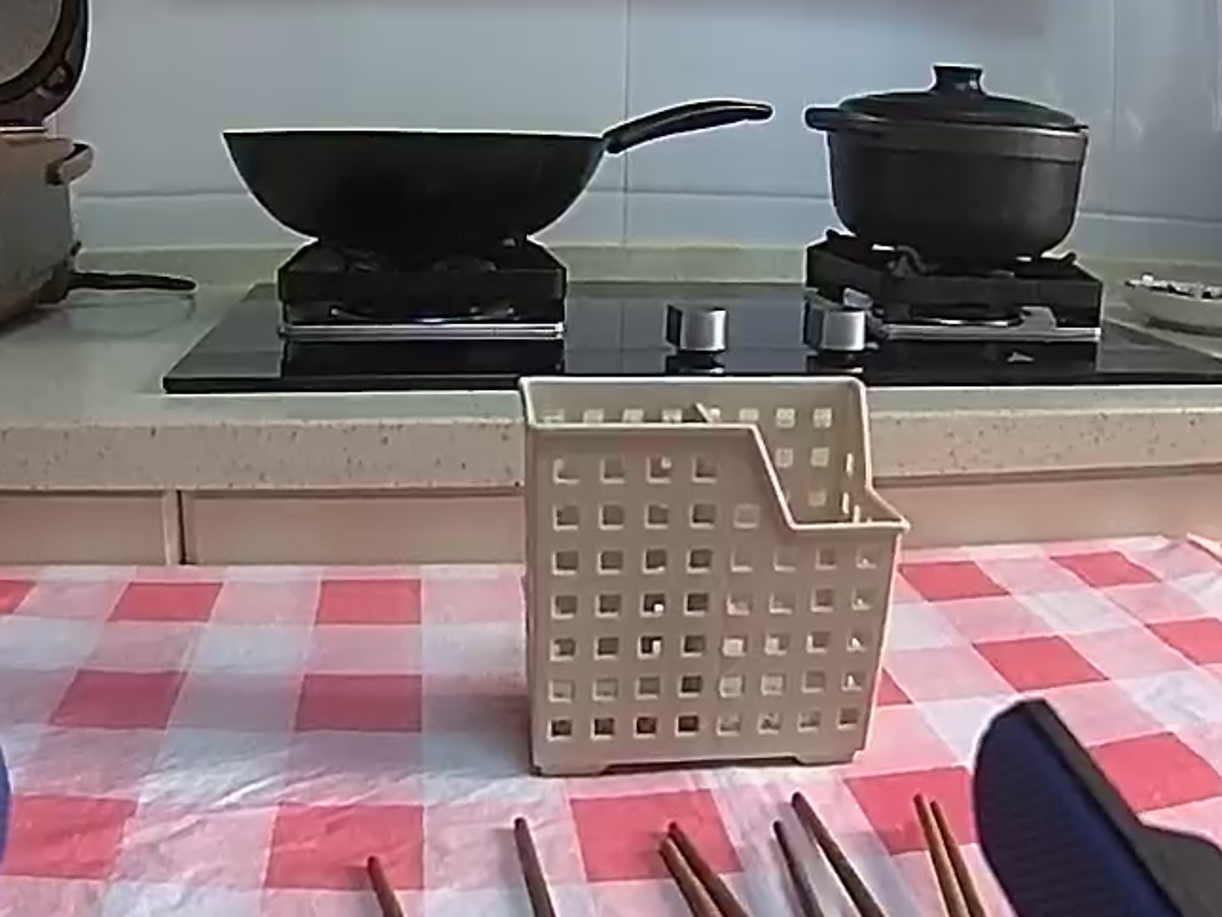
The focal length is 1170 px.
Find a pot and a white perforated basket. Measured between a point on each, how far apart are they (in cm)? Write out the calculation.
Pot: pixel (955, 171), depth ≈ 86.0 cm
White perforated basket: pixel (700, 588), depth ≈ 43.4 cm
Offset in the image plane ≈ 37.8 cm
Depth offset = 86.0 − 43.4 = 42.6 cm
Total distance = √(offset in the image plane² + depth offset²) = √(37.8² + 42.6²) = 57.0 cm
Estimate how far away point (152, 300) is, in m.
1.077
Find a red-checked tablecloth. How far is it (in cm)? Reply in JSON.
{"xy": [160, 853], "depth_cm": 39.2}
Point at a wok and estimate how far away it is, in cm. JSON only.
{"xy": [425, 180], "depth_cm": 82.6}
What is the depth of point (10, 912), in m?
0.350
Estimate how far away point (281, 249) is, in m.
1.212
